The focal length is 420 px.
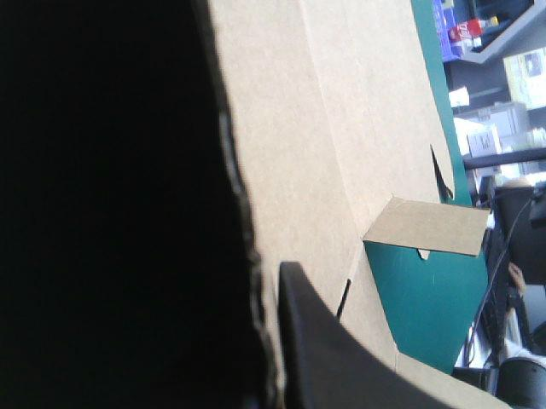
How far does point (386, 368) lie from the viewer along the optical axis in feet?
0.223

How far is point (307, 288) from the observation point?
0.321 feet

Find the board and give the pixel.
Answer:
(341, 111)

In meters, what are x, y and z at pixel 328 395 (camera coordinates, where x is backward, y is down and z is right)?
(-0.060, 0.030, 0.008)

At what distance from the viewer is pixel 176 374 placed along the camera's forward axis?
0.068 meters

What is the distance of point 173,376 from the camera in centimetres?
6.7

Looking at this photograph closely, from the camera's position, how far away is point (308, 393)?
6.1 centimetres

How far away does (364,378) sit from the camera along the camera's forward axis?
0.065m

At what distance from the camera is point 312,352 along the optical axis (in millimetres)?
74

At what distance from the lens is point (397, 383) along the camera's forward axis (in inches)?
2.53

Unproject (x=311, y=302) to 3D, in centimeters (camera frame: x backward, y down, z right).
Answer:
(-9.4, 2.6, 0.9)
